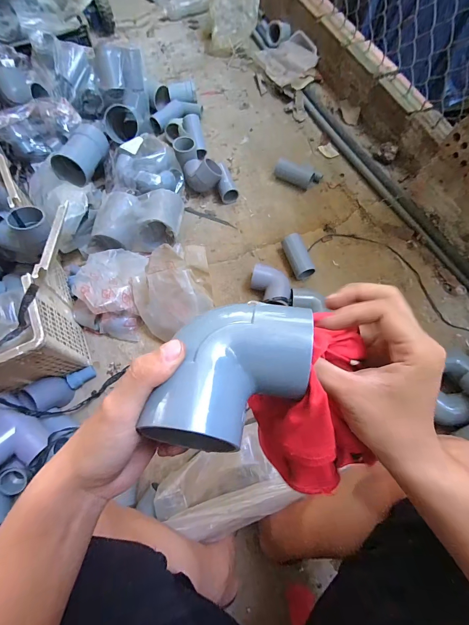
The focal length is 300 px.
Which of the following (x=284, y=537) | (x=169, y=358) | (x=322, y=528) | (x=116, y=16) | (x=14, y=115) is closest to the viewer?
(x=169, y=358)

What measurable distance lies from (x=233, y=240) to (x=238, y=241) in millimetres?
16

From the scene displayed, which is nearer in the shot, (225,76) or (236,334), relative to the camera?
(236,334)

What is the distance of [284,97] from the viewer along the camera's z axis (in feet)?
3.720

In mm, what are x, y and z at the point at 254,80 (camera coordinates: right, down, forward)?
(80, -926, 1193)

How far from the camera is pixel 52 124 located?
0.868 m

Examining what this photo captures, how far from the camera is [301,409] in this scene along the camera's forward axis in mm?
199

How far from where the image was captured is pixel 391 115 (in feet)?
3.192

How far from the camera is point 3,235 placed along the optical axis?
622mm

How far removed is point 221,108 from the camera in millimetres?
1126

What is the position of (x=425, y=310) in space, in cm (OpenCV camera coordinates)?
(50.0, -0.5, 78.6)

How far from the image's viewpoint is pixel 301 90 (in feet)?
3.660

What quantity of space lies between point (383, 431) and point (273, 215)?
0.817 m

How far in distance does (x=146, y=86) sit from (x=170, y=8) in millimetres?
753

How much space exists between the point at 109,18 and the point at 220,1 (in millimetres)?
484

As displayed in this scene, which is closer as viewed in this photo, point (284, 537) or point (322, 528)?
point (322, 528)

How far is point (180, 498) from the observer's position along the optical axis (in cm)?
56.1

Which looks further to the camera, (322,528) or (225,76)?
(225,76)

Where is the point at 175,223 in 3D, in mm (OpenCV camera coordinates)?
(-157, -235, 789)

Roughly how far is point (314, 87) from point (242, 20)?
0.469 metres

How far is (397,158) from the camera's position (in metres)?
0.995

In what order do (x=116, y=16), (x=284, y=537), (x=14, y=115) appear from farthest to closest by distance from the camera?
(x=116, y=16), (x=14, y=115), (x=284, y=537)

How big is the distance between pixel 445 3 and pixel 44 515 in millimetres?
1289
